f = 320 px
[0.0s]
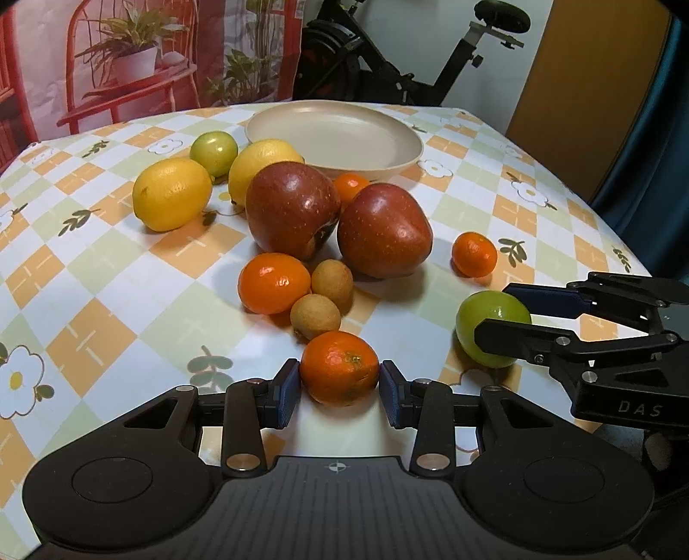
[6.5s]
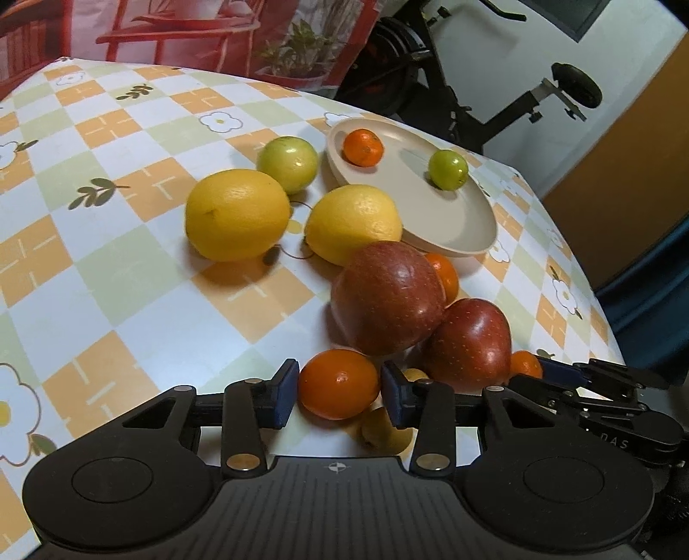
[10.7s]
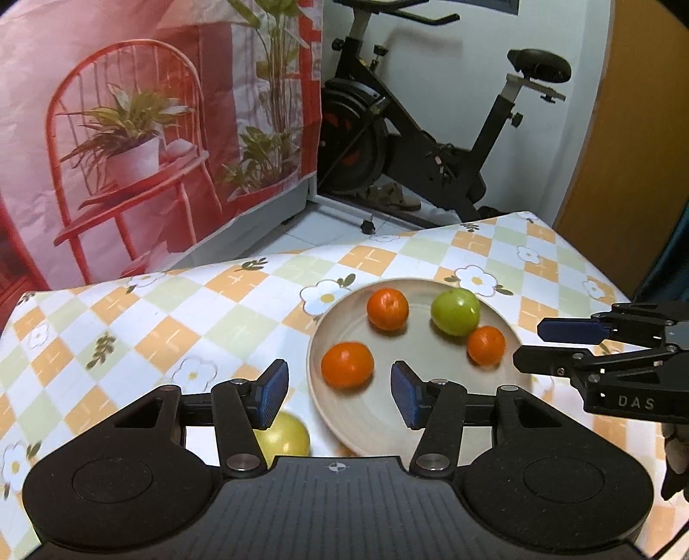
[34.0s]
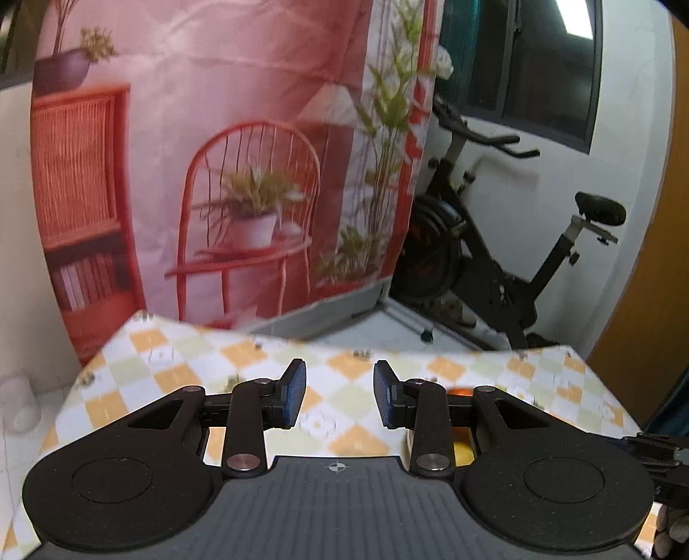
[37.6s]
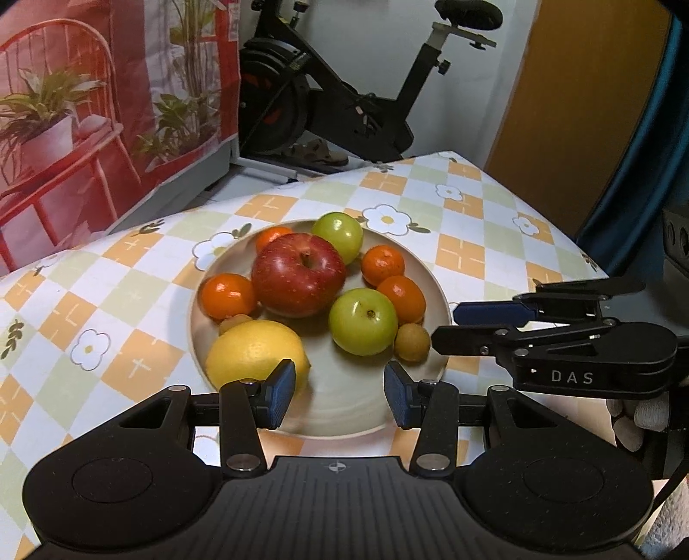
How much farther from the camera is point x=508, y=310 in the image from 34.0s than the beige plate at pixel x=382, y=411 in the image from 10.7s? 94.3 centimetres.
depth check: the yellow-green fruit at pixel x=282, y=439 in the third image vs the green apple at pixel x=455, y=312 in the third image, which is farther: The green apple.
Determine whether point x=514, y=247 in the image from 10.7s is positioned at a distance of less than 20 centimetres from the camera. No.
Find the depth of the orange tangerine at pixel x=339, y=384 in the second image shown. 13.9 centimetres.
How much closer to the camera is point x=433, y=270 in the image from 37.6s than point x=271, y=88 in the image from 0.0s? 76.8 centimetres.
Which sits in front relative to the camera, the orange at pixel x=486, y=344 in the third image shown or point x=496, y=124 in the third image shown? The orange at pixel x=486, y=344 in the third image shown.
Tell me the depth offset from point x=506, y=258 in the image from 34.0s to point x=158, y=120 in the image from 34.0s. -87.8 centimetres.
